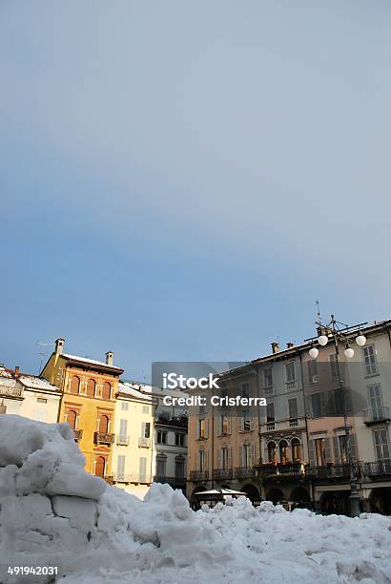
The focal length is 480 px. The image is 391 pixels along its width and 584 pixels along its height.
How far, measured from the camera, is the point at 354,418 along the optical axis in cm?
3366

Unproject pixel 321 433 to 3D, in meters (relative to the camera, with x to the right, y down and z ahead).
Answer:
(9.24, 10.36, 35.09)

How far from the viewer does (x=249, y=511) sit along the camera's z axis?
14586 millimetres

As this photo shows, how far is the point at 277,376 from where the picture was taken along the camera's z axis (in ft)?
131

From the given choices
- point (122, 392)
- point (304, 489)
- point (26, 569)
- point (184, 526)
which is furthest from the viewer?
point (122, 392)

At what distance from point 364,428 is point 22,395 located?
2501 centimetres

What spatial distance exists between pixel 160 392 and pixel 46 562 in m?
45.3

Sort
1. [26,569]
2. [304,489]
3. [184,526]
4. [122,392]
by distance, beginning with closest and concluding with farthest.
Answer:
1. [26,569]
2. [184,526]
3. [304,489]
4. [122,392]

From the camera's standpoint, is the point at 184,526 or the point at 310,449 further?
the point at 310,449

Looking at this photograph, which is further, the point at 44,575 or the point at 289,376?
the point at 289,376

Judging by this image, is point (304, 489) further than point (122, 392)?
No

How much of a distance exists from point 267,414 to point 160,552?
1357 inches

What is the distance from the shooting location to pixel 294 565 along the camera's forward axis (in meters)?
6.97

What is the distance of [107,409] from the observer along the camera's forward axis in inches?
1633

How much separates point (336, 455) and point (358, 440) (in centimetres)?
200

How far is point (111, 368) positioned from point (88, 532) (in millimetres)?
36585

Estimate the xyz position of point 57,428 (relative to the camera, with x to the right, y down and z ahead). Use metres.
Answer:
(-2.34, 2.32, 8.14)

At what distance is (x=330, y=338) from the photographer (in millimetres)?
35719

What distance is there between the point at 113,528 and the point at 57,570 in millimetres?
1213

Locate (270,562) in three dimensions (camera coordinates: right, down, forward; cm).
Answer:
(111, 401, 712)

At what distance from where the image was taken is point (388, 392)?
107ft

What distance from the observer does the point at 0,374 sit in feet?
121

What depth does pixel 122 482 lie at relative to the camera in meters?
40.7
